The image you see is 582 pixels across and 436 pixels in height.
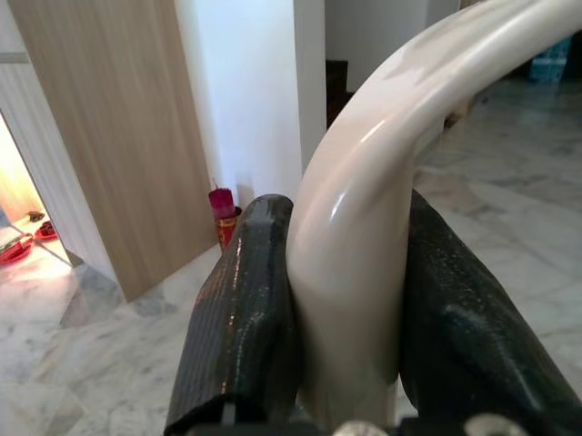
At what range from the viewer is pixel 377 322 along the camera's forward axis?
64 millimetres

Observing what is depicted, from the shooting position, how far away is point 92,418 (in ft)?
2.92

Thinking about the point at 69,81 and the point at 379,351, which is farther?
the point at 69,81

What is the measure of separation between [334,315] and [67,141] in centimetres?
109.1

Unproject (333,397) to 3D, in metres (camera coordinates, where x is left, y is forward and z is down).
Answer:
(-0.008, 0.069, 0.034)

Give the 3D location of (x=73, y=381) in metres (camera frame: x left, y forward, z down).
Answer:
(0.585, 0.981, 0.449)

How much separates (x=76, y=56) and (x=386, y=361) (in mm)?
1107

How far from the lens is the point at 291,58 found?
0.95 meters

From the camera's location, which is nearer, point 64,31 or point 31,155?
point 64,31

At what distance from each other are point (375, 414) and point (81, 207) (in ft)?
3.92

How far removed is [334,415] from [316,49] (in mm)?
1049

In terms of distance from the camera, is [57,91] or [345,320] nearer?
[345,320]

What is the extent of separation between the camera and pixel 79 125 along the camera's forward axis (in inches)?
38.16

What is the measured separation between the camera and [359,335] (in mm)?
64

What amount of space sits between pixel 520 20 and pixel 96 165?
1133 millimetres

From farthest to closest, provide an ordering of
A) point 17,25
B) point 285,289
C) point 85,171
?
point 85,171 → point 17,25 → point 285,289

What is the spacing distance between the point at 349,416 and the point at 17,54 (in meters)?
1.13

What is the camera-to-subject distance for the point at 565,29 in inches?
3.01

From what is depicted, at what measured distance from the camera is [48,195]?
122.2 centimetres

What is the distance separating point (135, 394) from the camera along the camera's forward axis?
3.070ft

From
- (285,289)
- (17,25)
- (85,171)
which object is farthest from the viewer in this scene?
(85,171)

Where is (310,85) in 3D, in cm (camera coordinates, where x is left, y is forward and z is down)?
(-5.0, 102.1, -35.3)

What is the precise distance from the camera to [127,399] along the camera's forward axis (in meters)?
0.93
